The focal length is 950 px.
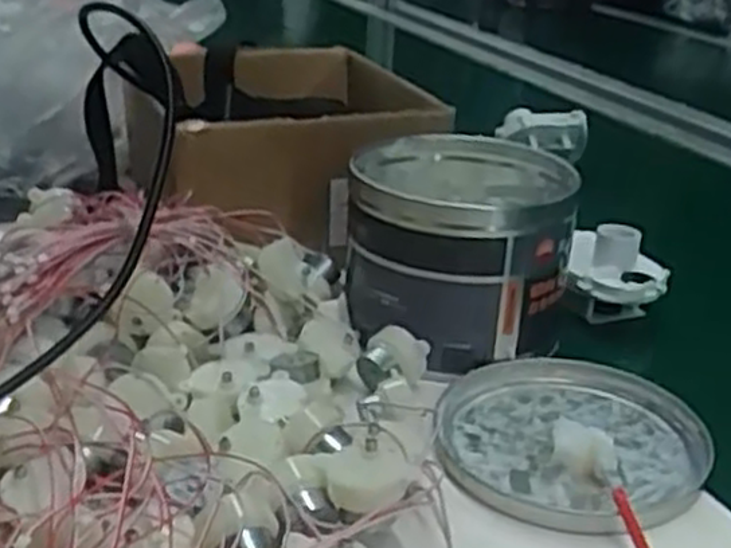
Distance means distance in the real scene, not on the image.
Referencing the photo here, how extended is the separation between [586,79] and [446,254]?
32.06 inches

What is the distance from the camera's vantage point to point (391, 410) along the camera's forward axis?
1.407 feet

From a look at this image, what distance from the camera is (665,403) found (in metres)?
0.488

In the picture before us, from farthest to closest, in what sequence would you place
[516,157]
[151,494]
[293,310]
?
1. [516,157]
2. [293,310]
3. [151,494]

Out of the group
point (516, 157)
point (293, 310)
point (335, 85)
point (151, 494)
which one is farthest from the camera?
point (335, 85)

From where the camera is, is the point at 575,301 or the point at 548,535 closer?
the point at 548,535

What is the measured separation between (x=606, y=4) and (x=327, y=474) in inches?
68.09

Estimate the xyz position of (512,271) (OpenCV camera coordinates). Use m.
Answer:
(0.078, -0.001, 0.500)

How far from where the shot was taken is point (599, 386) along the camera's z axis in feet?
1.651

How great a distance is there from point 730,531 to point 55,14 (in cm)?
52.3

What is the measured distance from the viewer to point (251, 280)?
1.680 ft

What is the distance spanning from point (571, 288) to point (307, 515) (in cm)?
26.3

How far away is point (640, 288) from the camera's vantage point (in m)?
0.564

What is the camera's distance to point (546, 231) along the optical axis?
493 mm

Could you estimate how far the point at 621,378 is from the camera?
504 mm

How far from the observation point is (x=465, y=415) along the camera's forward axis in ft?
1.575

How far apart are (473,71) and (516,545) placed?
1093 millimetres

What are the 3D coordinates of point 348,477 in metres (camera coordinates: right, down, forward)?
(-0.007, 0.080, 0.375)

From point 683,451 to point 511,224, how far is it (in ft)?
0.456

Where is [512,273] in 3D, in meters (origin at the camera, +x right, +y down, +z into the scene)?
(0.078, 0.000, 0.501)

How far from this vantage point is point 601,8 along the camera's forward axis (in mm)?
1889

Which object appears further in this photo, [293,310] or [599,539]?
[293,310]
